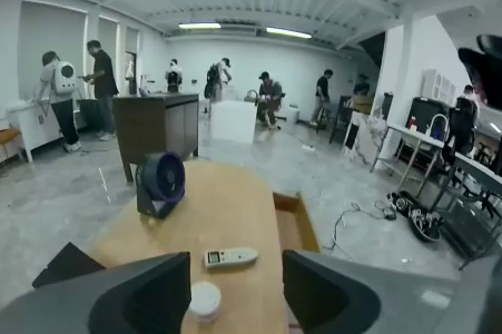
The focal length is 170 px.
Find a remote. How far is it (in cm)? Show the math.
Pixel: (229, 257)
Endpoints: (205, 259), (258, 255)
Size in pixels = sqrt((258 - 205)**2 + (259 - 255)**2) = 53 px
True size ~ 12.3 cm
Distance = focal length * true size / size in pixels = 170 * 12.3 / 53 = 39.5 cm
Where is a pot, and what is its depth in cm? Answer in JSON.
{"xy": [203, 298], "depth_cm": 23.0}
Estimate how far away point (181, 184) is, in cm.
53.5
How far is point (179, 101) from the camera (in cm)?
129.4
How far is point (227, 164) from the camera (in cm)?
86.9
